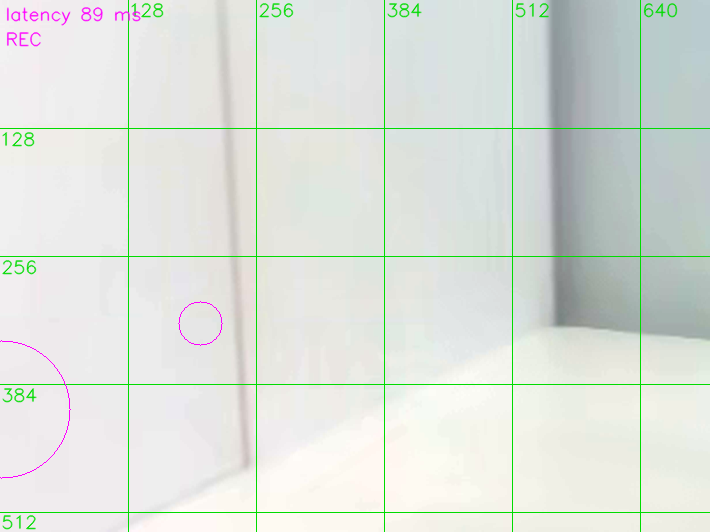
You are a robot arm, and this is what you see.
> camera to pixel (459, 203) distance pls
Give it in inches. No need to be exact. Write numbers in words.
thirty-four inches
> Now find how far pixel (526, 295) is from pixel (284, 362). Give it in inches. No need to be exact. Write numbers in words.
eleven inches
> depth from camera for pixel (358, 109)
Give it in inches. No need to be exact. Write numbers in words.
thirty inches
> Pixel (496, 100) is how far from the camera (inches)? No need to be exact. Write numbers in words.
thirty-five inches
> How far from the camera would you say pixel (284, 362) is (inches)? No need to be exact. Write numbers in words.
twenty-nine inches
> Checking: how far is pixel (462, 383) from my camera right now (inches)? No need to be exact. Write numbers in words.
thirty-four inches
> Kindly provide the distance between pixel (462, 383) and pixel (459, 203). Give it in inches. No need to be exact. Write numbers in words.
four inches
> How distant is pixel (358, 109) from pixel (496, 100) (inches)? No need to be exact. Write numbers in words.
six inches
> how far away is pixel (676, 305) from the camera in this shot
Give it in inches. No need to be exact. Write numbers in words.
thirty-eight inches
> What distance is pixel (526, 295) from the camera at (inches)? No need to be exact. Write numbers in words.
thirty-eight inches
